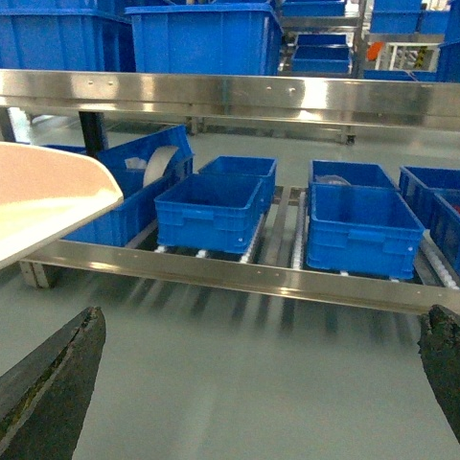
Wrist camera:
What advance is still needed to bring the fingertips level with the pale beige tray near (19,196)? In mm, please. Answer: 201 millimetres
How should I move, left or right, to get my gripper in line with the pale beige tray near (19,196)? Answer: left
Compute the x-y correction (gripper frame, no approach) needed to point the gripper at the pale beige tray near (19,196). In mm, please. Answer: left by 172 millimetres; down by 55 millimetres
